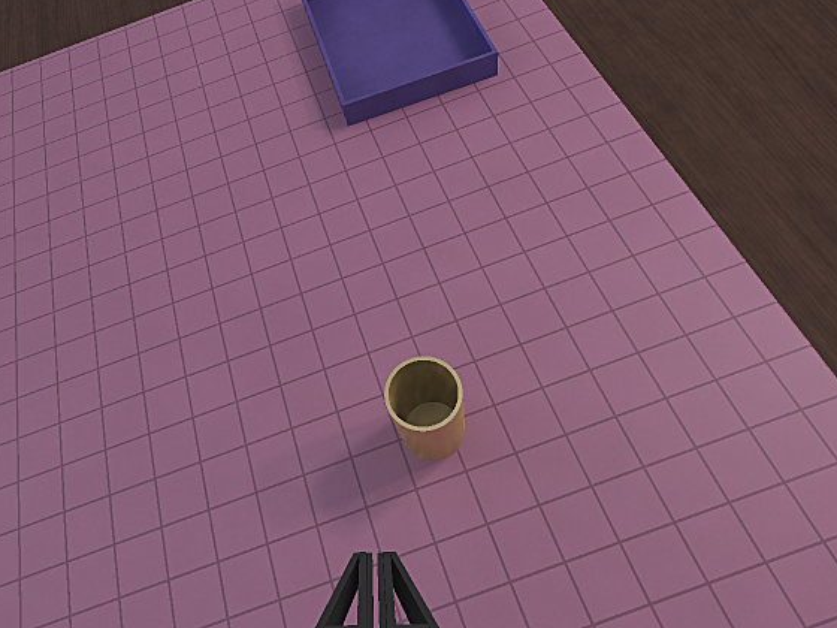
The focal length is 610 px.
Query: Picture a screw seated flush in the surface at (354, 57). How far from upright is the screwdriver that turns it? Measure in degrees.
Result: 0
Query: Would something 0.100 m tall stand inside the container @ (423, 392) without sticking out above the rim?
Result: no
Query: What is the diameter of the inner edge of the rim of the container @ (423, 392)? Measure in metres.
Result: 0.029
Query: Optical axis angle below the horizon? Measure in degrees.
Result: 63
